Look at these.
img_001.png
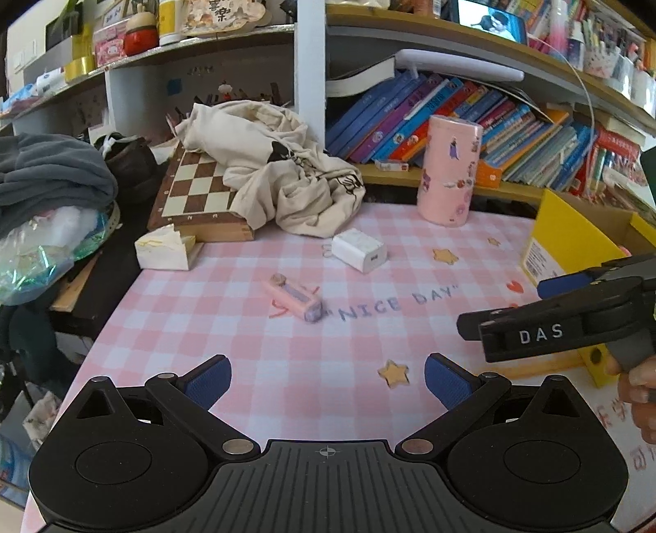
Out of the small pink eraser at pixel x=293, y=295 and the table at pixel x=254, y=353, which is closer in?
The table is nearer.
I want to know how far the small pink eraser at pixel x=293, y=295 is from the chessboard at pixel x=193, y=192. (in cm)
I get 22.3 centimetres.
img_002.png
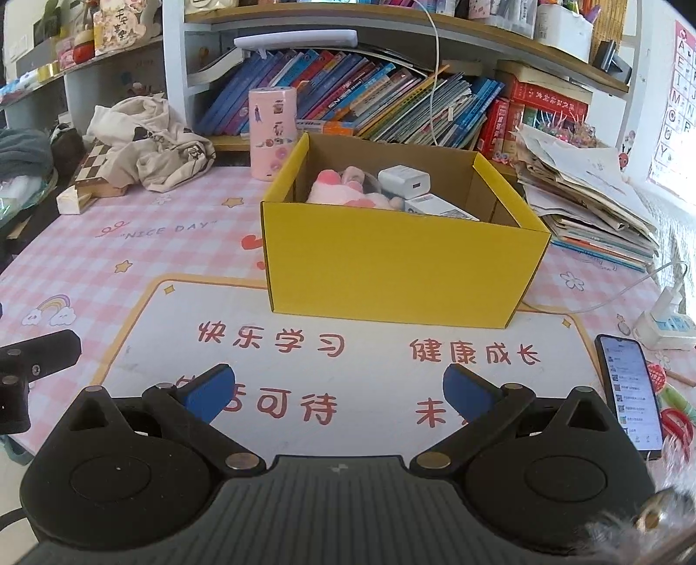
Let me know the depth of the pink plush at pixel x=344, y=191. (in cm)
29.7 centimetres from the camera.
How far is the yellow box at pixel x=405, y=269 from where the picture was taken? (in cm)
26.8 centimetres.
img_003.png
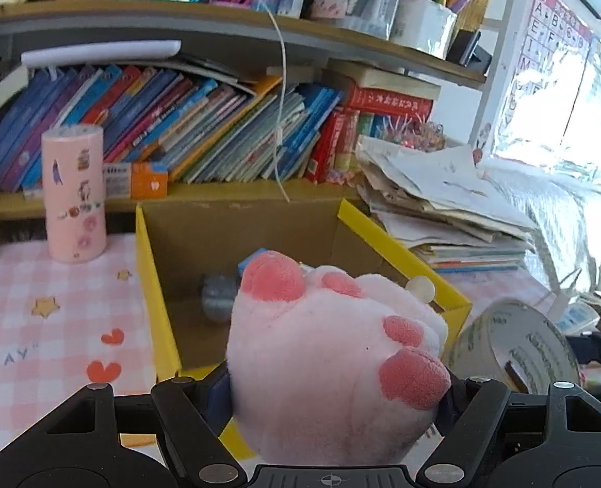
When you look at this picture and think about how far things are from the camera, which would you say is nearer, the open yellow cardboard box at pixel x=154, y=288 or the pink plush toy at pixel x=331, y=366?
The pink plush toy.
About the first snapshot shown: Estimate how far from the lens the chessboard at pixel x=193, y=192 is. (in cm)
Depth: 38.3 centimetres.
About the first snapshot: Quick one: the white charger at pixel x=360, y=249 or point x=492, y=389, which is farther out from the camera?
My answer is the white charger at pixel x=360, y=249.
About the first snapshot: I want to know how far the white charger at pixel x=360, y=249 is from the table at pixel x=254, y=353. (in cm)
16.4 centimetres
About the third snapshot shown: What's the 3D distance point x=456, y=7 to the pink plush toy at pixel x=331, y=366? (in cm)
About 71.1 centimetres apart.
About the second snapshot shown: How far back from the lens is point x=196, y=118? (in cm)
Roughly 61.0 centimetres from the viewpoint.
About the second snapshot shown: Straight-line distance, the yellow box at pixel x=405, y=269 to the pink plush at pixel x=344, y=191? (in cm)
Just about 9.5 centimetres.
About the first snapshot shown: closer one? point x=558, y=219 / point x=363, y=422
Pretty sure it's point x=363, y=422.
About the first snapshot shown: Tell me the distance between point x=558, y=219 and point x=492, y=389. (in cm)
~32.3 centimetres
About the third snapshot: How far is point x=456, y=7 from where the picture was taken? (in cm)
56.5 centimetres or so.
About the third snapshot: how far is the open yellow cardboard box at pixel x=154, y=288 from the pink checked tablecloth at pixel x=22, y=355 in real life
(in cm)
~20.3 centimetres
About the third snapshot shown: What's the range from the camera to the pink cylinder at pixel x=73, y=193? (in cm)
That's 40.8 centimetres.
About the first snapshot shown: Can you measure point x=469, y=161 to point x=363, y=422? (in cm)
Around 37.8 centimetres.
